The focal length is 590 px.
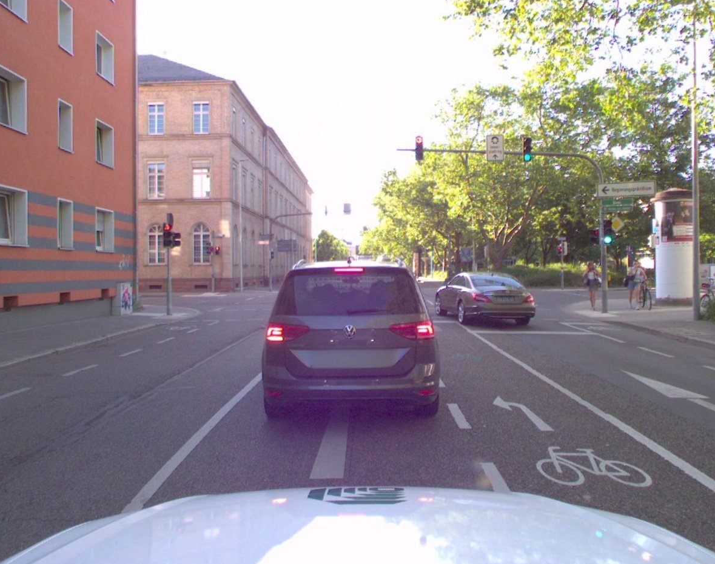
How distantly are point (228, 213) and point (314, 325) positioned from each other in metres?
33.8

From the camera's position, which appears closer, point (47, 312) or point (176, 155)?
point (47, 312)

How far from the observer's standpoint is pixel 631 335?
13945 mm

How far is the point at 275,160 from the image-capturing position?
5594 centimetres

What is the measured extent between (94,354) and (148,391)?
4247mm

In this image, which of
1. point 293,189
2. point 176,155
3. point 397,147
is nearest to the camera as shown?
point 397,147

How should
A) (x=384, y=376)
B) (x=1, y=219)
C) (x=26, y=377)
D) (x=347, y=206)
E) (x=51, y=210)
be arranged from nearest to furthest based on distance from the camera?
(x=384, y=376) → (x=26, y=377) → (x=1, y=219) → (x=51, y=210) → (x=347, y=206)

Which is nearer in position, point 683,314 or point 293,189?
point 683,314

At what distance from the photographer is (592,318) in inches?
717

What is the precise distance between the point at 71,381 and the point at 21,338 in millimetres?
5772

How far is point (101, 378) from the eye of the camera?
8588 millimetres

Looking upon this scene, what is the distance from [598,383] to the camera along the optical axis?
25.8 ft

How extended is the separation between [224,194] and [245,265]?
7.08m

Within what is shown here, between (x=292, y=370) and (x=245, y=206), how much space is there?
37801mm

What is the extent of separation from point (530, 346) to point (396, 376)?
6981 millimetres

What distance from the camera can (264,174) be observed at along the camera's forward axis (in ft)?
165

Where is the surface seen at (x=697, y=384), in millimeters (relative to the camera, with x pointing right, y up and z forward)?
(4478, -1328, 7912)

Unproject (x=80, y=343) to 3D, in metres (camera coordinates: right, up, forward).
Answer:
(-5.94, -1.28, 12.48)

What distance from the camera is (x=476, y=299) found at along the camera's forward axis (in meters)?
15.1

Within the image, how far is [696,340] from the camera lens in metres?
12.7

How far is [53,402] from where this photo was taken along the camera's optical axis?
7.08 meters

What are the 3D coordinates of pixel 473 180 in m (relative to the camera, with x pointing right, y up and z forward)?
(9.49, 8.34, 48.77)

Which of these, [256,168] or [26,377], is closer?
[26,377]
